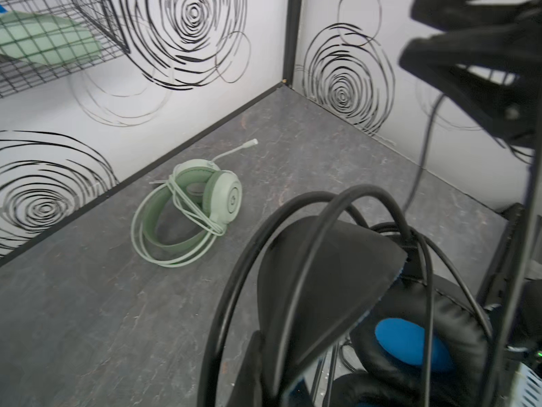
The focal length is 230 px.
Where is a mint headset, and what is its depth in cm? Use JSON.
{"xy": [210, 206], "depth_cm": 43.5}
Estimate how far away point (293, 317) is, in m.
0.073
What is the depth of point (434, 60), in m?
0.114
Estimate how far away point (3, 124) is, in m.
0.385
